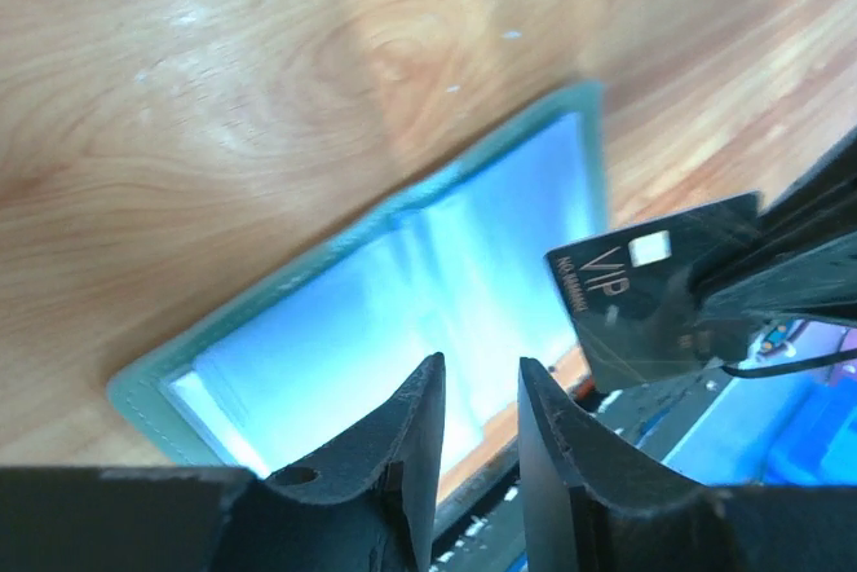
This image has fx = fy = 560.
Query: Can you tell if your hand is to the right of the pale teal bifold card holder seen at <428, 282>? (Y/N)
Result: Y
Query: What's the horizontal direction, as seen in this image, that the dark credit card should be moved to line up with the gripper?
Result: left
